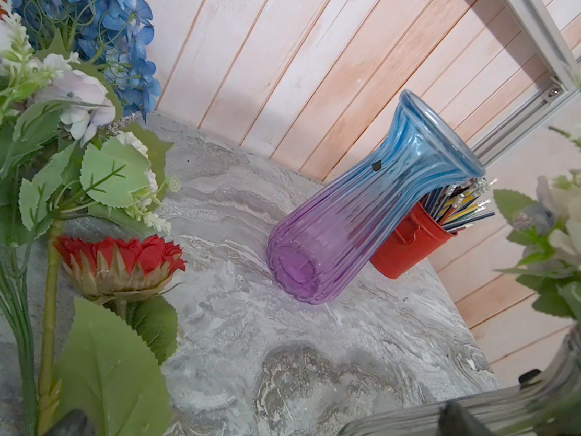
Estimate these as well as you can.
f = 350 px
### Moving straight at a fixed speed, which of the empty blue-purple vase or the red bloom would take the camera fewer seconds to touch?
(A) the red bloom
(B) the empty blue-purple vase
A

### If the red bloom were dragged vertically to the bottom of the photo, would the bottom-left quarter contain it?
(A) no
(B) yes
B

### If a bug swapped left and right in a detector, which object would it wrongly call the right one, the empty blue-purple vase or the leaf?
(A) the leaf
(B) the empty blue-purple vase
A

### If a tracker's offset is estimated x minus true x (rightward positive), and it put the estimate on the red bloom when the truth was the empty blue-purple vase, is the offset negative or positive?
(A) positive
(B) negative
B

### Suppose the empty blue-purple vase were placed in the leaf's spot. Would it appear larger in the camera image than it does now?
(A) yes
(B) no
A

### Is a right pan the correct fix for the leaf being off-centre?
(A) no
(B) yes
A

